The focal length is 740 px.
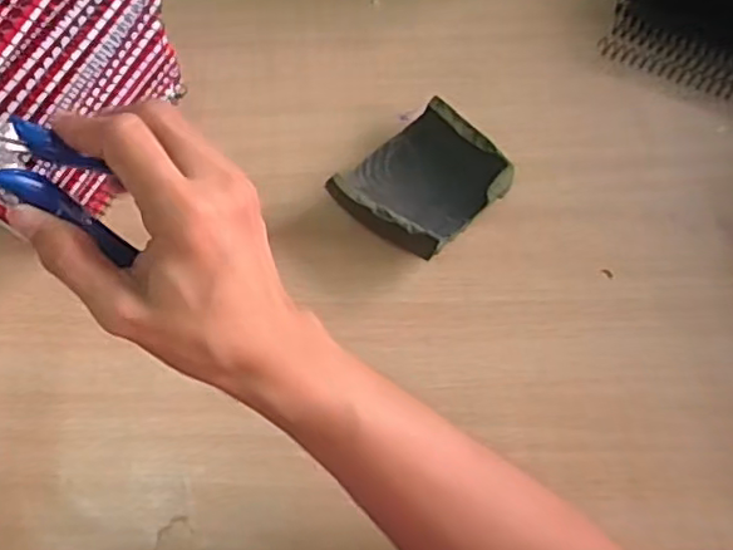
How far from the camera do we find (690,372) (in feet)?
1.59

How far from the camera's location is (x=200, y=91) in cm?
50.2

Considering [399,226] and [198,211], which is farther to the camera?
[399,226]

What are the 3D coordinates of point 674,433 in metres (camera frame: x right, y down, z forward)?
(0.177, 0.091, 0.474)

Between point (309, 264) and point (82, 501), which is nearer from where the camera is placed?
point (82, 501)

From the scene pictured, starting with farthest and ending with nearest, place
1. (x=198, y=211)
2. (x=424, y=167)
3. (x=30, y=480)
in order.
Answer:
1. (x=424, y=167)
2. (x=30, y=480)
3. (x=198, y=211)

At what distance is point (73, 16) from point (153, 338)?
0.502 feet

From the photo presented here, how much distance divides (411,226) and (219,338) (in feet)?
0.61

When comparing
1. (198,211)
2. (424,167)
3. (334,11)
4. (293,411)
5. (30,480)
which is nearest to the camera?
(198,211)

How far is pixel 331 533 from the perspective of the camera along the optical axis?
1.388ft

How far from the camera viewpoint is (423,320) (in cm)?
46.9

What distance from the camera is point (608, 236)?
511mm

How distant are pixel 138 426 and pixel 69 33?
9.10 inches

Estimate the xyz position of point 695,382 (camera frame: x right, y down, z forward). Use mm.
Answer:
(195, 62, 485)

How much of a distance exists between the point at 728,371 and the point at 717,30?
24.4 centimetres

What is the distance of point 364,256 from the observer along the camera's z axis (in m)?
0.48

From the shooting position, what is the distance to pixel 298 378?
315 millimetres

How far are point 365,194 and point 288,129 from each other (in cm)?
7.6

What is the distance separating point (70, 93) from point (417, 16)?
278 mm

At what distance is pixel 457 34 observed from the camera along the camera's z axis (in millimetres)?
530

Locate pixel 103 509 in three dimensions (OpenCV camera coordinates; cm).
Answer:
(-15.2, 13.4, 42.0)

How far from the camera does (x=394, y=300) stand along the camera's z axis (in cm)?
47.2
